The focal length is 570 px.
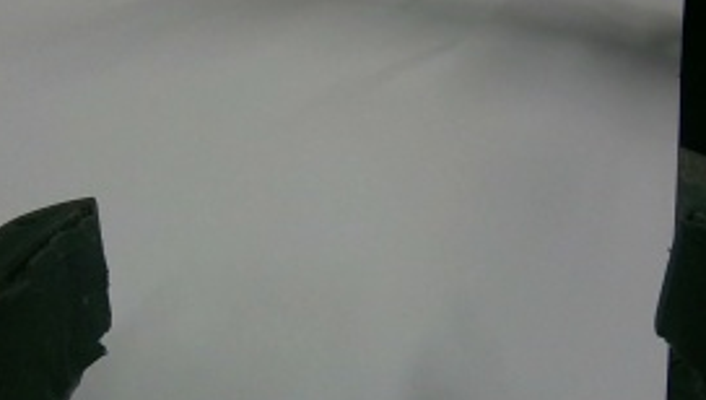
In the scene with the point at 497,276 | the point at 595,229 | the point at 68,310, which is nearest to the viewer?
the point at 68,310

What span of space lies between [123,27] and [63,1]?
4.6cm

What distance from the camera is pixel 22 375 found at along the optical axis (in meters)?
0.07

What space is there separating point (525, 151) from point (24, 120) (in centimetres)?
23.4

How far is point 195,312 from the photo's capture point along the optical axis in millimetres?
181

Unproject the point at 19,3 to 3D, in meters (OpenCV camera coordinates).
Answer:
(-0.191, -0.112, 0.313)

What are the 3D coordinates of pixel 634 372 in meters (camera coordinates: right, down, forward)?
(0.096, 0.059, 0.195)

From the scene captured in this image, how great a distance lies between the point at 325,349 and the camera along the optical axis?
0.18m

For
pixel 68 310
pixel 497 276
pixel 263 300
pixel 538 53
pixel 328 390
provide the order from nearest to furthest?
pixel 68 310 < pixel 328 390 < pixel 263 300 < pixel 497 276 < pixel 538 53

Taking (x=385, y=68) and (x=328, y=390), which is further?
(x=385, y=68)

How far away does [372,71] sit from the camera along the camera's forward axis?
0.32m

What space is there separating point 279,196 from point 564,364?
12.3cm

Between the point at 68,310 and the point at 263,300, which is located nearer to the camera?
the point at 68,310

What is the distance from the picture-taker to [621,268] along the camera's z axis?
23.4cm

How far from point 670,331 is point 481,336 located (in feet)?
0.36

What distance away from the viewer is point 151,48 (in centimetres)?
30.1

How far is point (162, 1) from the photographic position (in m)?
0.35

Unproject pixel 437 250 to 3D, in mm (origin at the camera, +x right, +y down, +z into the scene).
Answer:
(33, 20, 223)

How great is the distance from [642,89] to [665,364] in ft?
0.73

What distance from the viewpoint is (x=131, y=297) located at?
0.593ft

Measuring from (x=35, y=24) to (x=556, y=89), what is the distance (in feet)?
0.99

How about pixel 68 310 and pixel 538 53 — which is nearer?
pixel 68 310

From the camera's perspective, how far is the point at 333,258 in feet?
0.69
